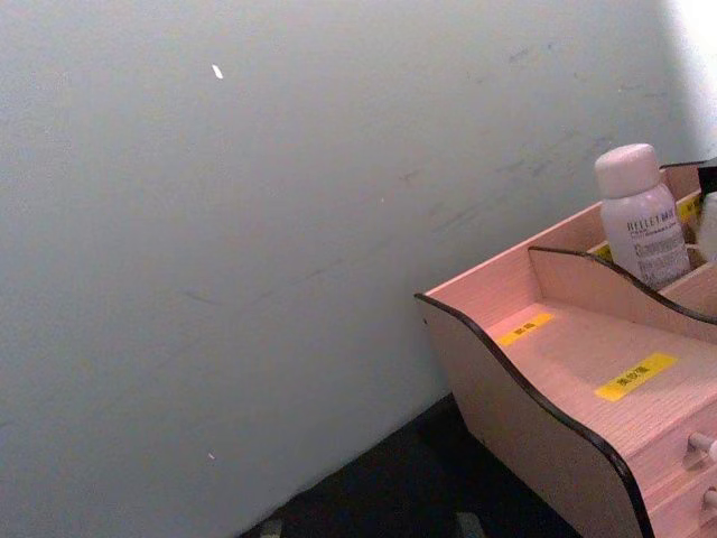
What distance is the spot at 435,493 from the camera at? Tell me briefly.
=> Estimated at 39.6 cm.
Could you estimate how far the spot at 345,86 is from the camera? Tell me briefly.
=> 41.5 cm from the camera.
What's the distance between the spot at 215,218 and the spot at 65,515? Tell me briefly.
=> The distance is about 28.9 cm.
